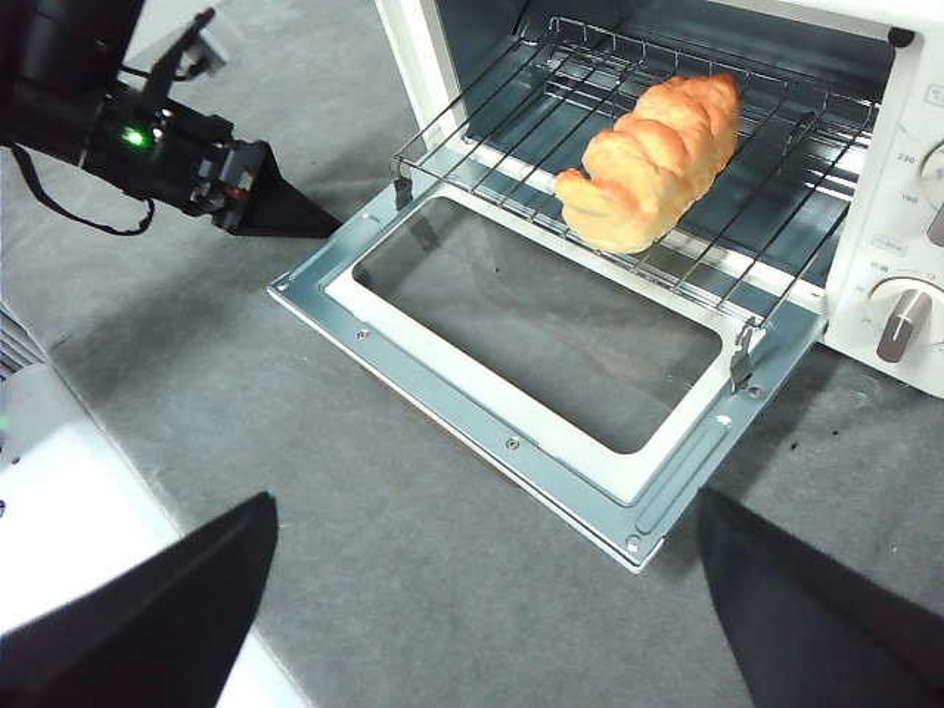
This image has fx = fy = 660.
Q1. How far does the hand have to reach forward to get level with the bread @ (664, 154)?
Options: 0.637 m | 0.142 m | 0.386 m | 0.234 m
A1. 0.234 m

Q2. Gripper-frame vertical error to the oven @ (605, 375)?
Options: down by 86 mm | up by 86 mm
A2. down by 86 mm

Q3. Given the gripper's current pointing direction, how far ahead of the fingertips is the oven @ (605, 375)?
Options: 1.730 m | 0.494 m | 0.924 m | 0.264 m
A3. 0.264 m

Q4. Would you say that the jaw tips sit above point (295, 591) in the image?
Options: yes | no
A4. yes

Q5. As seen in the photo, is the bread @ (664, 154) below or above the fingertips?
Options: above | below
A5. above

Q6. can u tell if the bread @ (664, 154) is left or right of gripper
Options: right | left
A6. right

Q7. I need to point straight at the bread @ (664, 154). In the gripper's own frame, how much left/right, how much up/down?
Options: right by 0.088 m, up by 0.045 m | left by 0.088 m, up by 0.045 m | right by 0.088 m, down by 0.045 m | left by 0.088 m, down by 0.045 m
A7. right by 0.088 m, up by 0.045 m

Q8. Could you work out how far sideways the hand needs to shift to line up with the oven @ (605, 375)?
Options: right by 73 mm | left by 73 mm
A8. right by 73 mm

